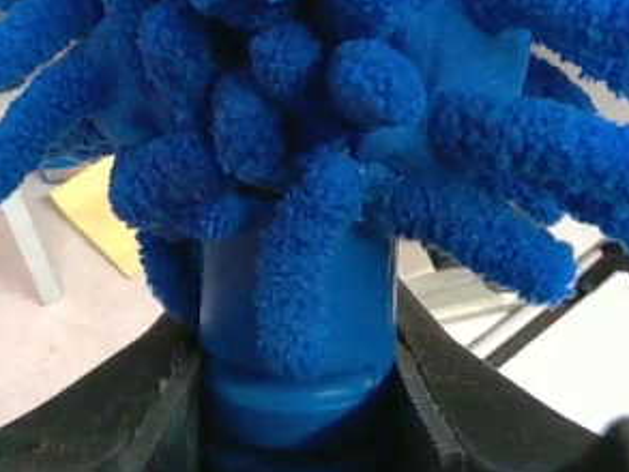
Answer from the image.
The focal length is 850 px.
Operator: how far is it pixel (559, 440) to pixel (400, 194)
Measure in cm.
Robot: approx. 2.9 cm
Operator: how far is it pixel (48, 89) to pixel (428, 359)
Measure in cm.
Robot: approx. 5.4 cm
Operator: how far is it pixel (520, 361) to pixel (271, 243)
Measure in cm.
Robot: approx. 38.3 cm
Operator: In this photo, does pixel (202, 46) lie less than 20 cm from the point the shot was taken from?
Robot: yes
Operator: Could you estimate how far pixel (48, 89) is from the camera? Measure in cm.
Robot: approx. 9.3 cm
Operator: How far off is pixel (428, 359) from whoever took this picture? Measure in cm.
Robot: approx. 10.3 cm
